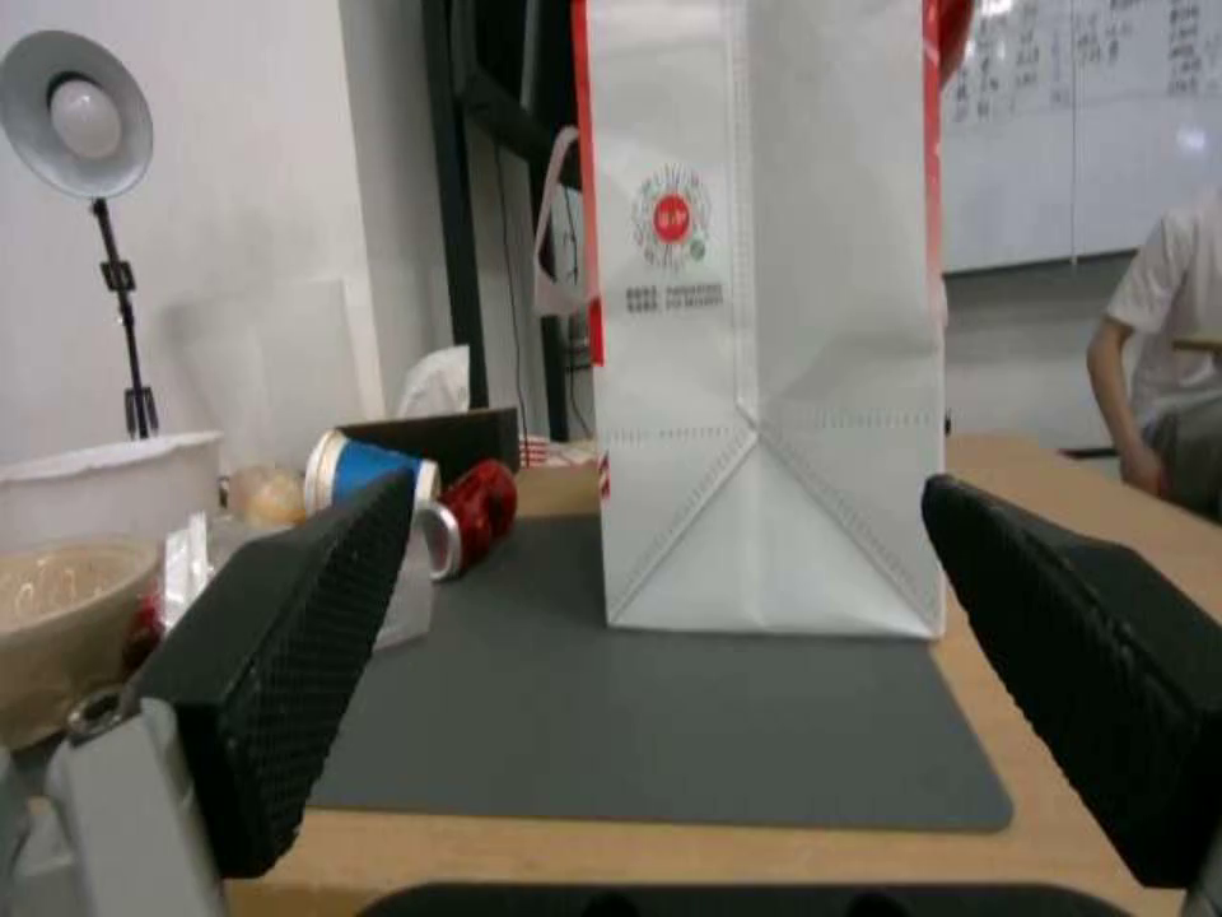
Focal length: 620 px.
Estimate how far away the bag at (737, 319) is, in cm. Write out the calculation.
Actual size ≈ 18.2 cm
Edges: (591, 319), (938, 319)
Apparent size = 938 - 591 = 347 px
Depth = focal length · actual size / apparent size = 620 · 18.2 / 347 = 32.5 cm
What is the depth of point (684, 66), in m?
0.33
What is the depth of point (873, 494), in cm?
32.6
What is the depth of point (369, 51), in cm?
86.6
